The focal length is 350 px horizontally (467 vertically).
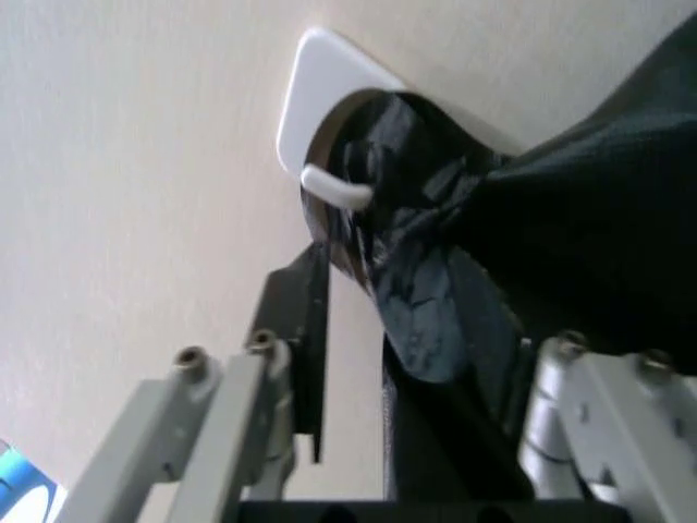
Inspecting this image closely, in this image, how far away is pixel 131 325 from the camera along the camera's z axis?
0.855 feet

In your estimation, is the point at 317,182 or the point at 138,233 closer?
the point at 317,182

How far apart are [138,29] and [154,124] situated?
0.033 metres

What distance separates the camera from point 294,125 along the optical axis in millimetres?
155

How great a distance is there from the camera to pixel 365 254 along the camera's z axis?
13.2cm

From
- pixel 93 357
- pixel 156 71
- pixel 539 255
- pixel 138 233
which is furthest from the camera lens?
pixel 93 357

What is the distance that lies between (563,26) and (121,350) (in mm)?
319

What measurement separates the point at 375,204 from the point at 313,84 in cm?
4.9

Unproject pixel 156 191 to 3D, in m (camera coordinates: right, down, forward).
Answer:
(-0.107, -0.031, 0.200)

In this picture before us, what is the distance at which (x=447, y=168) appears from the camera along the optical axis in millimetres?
126

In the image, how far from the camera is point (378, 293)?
0.130m

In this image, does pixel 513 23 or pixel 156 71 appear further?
pixel 156 71

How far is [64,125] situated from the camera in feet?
0.679

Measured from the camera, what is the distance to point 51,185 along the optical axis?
23.2 centimetres

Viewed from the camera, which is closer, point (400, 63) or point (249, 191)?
point (400, 63)

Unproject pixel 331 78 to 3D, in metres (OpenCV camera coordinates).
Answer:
(-0.005, -0.056, 0.143)

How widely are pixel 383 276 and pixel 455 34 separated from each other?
0.069 metres

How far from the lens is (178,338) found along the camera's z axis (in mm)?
245

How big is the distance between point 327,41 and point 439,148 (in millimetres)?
54

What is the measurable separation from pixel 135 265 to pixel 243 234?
94 millimetres

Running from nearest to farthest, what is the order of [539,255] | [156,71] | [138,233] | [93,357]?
[539,255] < [156,71] < [138,233] < [93,357]

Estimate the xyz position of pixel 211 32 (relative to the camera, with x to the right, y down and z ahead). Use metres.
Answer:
(-0.058, -0.076, 0.153)

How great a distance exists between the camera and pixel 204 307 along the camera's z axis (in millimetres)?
223
